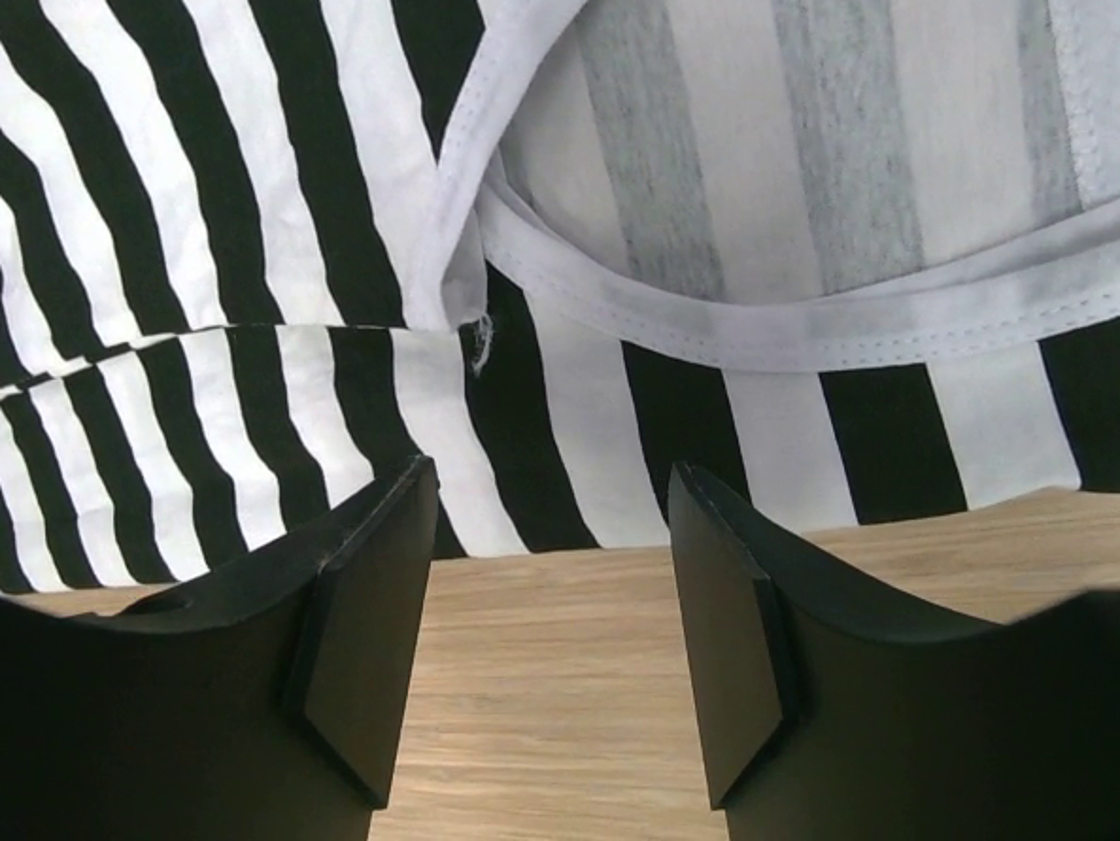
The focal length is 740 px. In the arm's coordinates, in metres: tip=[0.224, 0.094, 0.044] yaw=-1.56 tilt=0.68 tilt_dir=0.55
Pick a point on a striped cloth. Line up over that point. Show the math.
Striped cloth: pixel (204, 131)
Where the gripper would land: (598, 428)
Offset right in the image ≈ -0.108 m
Offset up in the image ≈ 0.068 m
Image right, in the arm's axes = (cos(yaw), sin(yaw)) = (cos(-1.56), sin(-1.56)) = (0.011, -1.000)
Image up, in the arm's axes = (-sin(yaw), cos(yaw)) = (1.000, 0.011)
Move = offset right × image right + offset up × image up = -0.108 × (0.011, -1.000) + 0.068 × (1.000, 0.011) = (0.067, 0.109) m
Goal = tip + move = (0.224, 0.094) + (0.067, 0.109) = (0.291, 0.203) m
Distance to move = √(0.067² + 0.109²) = 0.128 m
Already lined up (within 0.02 m)? 0.128 ≥ 0.02, so no
